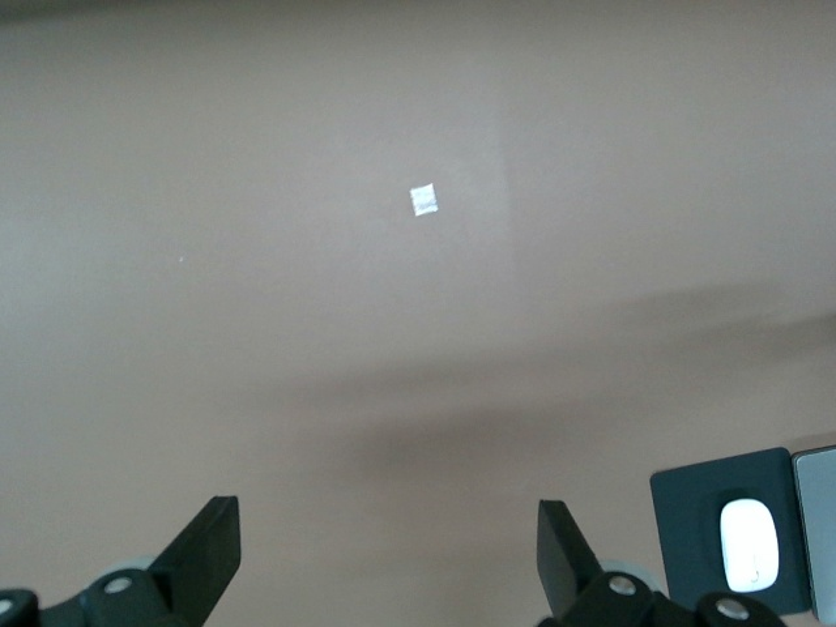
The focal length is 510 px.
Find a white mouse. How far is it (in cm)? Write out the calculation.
Position in the image: (749, 545)
Opposite edges: (721, 548), (778, 541)
Size in the image = √((778 - 721)² + (548 - 541)²) = 57 px
Actual size ≈ 6.2 cm
Depth = focal length · actual size / size in the image = 510 · 6.2 / 57 = 55.5 cm
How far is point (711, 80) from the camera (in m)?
0.537
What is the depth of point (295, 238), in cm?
56.6
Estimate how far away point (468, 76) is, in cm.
54.2
